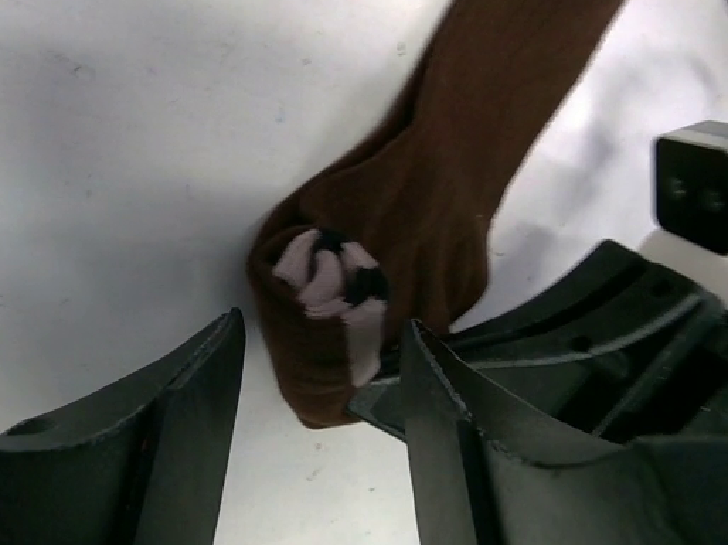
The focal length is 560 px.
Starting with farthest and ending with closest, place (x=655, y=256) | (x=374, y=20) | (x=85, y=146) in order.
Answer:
1. (x=655, y=256)
2. (x=374, y=20)
3. (x=85, y=146)

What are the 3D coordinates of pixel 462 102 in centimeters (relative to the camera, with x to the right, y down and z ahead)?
(3.4, -5.9, 19.3)

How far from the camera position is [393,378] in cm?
18.6

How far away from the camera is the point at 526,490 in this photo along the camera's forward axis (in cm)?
5.0

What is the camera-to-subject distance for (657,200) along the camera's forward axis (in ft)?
0.769

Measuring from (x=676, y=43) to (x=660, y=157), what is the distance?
10.2 cm

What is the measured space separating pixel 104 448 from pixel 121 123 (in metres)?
0.087

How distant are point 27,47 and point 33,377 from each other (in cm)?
7.9

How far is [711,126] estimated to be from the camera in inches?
8.59

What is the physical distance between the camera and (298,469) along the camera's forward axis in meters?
0.222

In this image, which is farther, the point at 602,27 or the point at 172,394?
the point at 602,27

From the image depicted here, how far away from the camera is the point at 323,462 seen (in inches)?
9.10

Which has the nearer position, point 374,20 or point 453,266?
point 374,20

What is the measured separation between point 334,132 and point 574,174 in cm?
15.4

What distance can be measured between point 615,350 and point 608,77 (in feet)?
0.444

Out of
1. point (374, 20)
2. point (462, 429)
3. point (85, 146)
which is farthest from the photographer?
point (374, 20)

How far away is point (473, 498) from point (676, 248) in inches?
7.93

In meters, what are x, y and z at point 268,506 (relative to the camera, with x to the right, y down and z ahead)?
(-0.038, 0.093, 0.219)

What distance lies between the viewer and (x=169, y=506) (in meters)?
0.087

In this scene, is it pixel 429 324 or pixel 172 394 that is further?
pixel 429 324

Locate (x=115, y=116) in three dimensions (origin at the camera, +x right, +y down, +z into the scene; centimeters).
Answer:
(-5.7, -3.6, 12.4)

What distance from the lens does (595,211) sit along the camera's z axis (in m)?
0.303

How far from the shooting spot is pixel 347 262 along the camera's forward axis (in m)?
0.157
